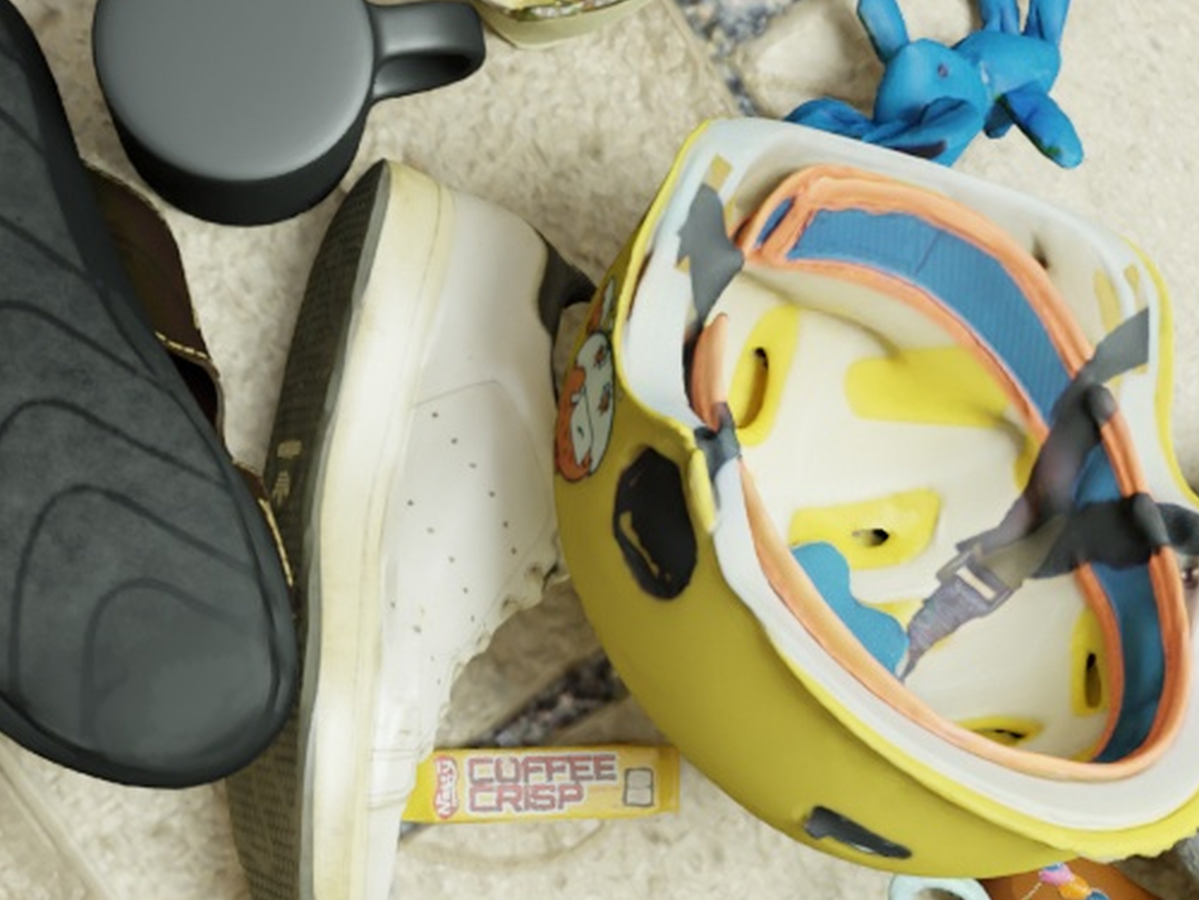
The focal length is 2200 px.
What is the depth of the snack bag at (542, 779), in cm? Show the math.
Opposite edges: (411, 789), (681, 782)
Physical size: about 8.9 cm
Size in the image = sqrt((681 - 411)^2 + (789 - 782)^2) = 270 px
Distance = focal length * physical size / size in the image = 2200 * 8.9 / 270 = 72.5 cm
